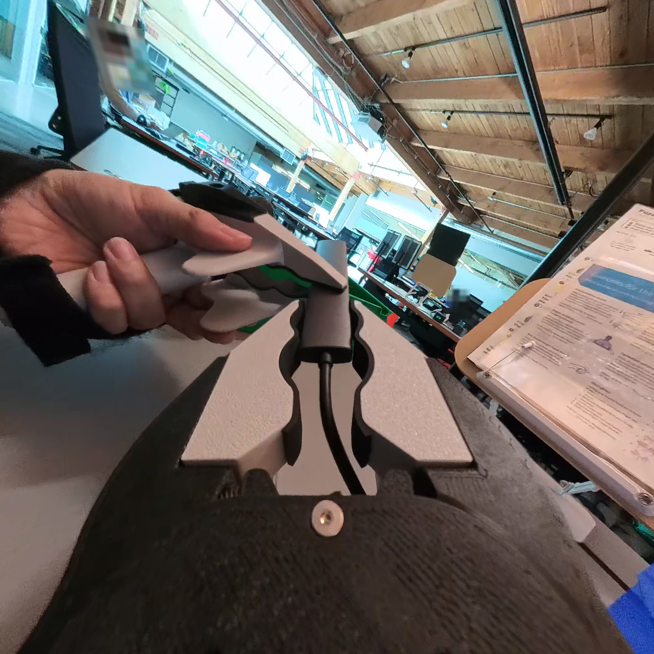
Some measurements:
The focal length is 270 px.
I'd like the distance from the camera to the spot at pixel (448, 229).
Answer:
1961 mm
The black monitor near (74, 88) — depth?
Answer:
827 mm
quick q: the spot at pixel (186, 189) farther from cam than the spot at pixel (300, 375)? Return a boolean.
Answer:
False
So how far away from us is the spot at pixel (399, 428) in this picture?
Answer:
70 mm
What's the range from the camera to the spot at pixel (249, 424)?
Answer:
71 mm
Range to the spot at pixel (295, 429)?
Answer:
73 mm
